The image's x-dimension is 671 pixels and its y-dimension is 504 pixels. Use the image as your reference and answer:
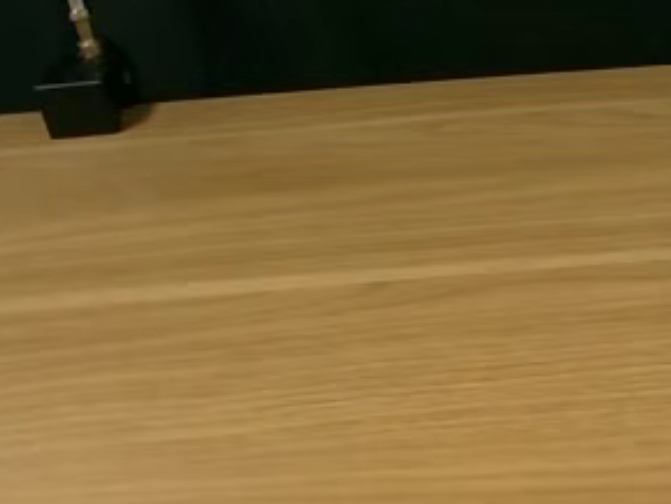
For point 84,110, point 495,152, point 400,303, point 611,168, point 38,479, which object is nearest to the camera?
point 38,479

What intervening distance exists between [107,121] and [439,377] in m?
0.34

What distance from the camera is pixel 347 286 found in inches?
16.32

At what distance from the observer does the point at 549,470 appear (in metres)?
0.30

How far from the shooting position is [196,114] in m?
0.61

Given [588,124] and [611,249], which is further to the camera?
[588,124]

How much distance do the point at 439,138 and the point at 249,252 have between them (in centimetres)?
14.6

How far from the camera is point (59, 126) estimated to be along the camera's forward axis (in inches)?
23.88

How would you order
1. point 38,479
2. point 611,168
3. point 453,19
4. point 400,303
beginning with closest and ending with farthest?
1. point 38,479
2. point 400,303
3. point 611,168
4. point 453,19

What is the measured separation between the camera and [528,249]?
0.42 metres

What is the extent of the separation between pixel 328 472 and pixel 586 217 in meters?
0.20

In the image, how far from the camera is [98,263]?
18.33 inches

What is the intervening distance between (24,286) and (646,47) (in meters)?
0.48

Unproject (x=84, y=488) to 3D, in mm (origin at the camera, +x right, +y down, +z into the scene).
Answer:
(-88, 84, 329)

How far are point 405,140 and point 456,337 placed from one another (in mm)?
195

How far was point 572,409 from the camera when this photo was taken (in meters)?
0.32

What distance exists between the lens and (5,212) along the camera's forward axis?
0.53m

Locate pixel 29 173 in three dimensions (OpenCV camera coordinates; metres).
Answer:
(-0.178, -0.045, 0.568)

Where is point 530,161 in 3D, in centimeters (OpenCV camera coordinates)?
(10.8, -5.0, 49.5)

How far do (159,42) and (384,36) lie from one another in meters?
0.18

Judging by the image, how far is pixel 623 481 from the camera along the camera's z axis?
11.35 inches

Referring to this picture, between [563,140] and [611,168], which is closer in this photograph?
[611,168]

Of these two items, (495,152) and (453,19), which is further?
(453,19)
